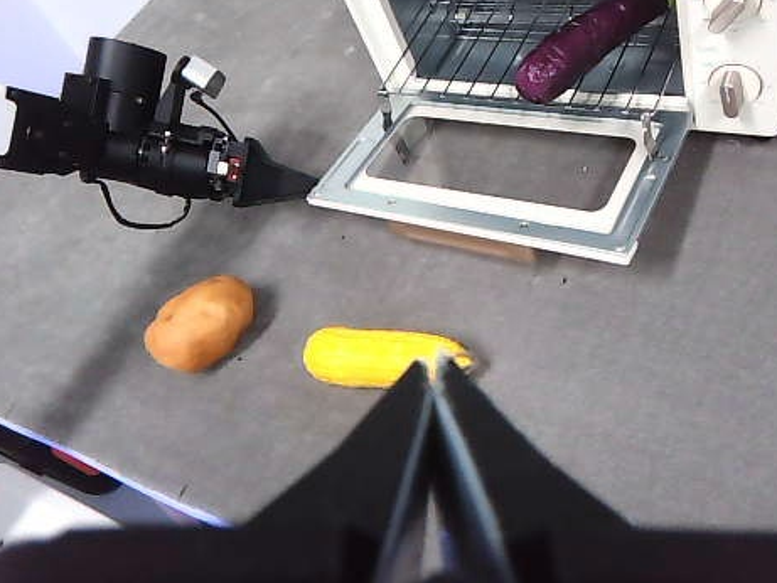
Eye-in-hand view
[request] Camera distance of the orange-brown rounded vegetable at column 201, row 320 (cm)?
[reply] 61.0 centimeters
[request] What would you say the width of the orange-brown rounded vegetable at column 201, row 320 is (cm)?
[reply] 9.3 centimeters
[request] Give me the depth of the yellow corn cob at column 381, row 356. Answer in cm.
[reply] 54.9 centimeters
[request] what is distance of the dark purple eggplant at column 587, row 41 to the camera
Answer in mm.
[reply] 575 millimeters
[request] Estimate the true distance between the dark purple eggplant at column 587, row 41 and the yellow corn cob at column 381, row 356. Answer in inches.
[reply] 11.1 inches
